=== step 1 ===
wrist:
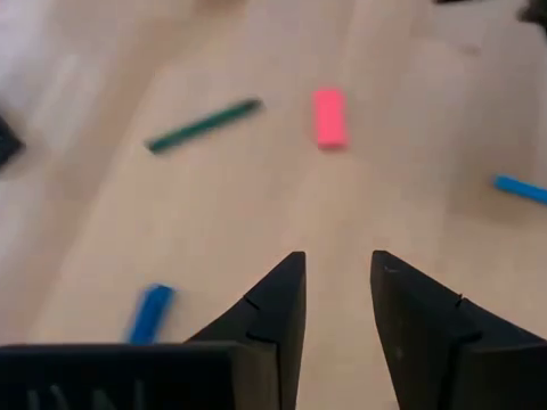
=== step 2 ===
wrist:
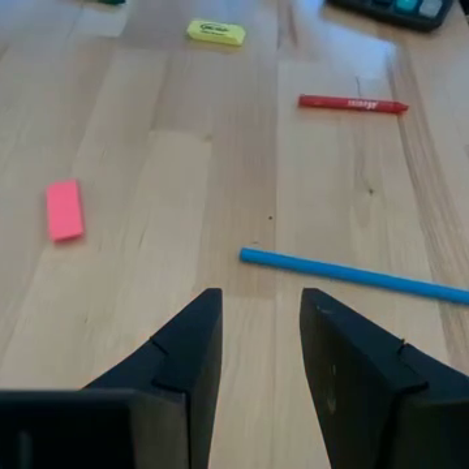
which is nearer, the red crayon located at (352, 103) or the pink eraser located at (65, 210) pink eraser
